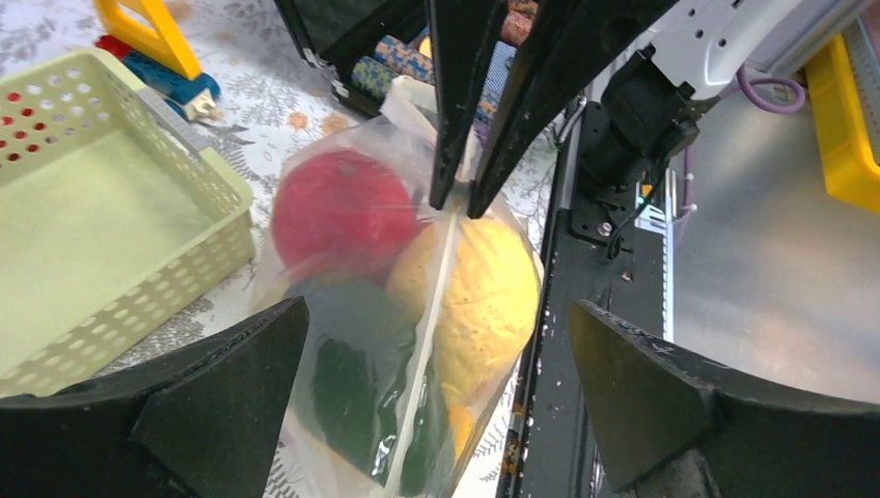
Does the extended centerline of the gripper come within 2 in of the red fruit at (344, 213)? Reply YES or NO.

YES

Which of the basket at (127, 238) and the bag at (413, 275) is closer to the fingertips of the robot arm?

Of the bag and the basket at (127, 238), the fingertips are closer to the bag.

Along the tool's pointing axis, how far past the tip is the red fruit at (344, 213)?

Along the tool axis, the red fruit at (344, 213) sits beyond the tool tip by 2.0 in.

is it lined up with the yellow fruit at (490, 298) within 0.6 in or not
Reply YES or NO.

NO

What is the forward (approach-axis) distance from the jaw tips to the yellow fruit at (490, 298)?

Projected onto the approach axis, the distance from the fingertips to the yellow fruit at (490, 298) comes to 0.8 in.

